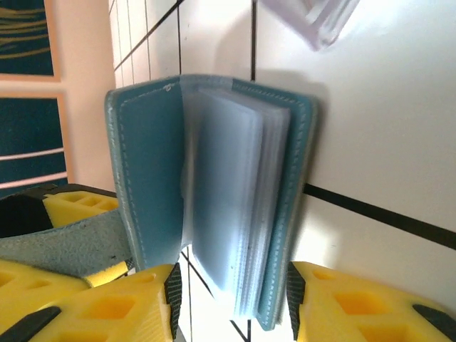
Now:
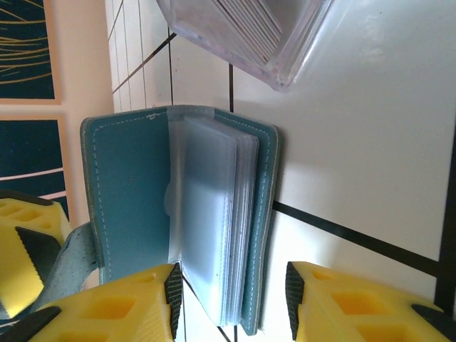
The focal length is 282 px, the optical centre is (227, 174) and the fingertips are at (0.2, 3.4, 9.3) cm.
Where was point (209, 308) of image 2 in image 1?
[222, 301]
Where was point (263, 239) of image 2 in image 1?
[289, 228]
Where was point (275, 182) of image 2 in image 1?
[308, 161]
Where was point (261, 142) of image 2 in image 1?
[293, 115]
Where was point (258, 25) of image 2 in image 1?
out of view
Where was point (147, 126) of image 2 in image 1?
[164, 99]
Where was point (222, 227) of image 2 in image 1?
[241, 217]
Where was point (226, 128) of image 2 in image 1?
[250, 101]
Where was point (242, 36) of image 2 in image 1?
out of view
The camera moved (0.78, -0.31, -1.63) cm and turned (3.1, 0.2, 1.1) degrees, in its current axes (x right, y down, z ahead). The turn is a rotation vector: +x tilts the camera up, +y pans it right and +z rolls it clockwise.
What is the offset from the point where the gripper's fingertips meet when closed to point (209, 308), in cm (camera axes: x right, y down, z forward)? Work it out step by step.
Same point in image 1: (222, 301)
Lens distortion: small
Without the rotation = (222, 301) rotated by (-3.1, -0.2, -1.1) degrees = (224, 320)
Parallax in x = 224 − 209 = 15 px
Pixels from centre = 224 − 227 = -3 px
Depth = (focal length × move right − pixels from centre × move ahead) / parallax = (282 × 0.78 − (-3) × (-1.63)) / 15 = (219.96 − 4.89) / 15 = 215.07 / 15 = 14.3 cm
Right of the camera = (x − centre x) × depth / focal length = (209 − 227) × 14.3 / 282 = -0.9 cm
Down from the camera = (y − centre y) × depth / focal length = (308 − 174) × 14.3 / 282 = 6.8 cm
Offset = (right, down, depth) − fingertips = (-0.9, 6.8, 14.3) − (0.2, 3.4, 9.3) = (-1.1, 3.4, 5.0) cm
Between the fingers? no
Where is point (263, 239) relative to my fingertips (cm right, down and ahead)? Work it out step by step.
Same point in image 1: (289, 228)
Lens distortion: small
Without the rotation = (289, 228) rotated by (-3.1, -0.2, -1.1) degrees = (290, 243)
Parallax in x = 290 − 263 = 27 px
Pixels from centre = 290 − 227 = 63 px
Depth = (focal length × move right − pixels from centre × move ahead) / parallax = (282 × 0.78 − 63 × (-1.63)) / 27 = (219.96 − (-102.69)) / 27 = 322.65 / 27 = 11.9 cm
Right of the camera = (x − centre x) × depth / focal length = (263 − 227) × 11.9 / 282 = 1.5 cm
Down from the camera = (y − centre y) × depth / focal length = (239 − 174) × 11.9 / 282 = 2.7 cm
Offset = (right, down, depth) − fingertips = (1.5, 2.7, 11.9) − (0.2, 3.4, 9.3) = (1.3, -0.7, 2.6) cm
Between the fingers? no
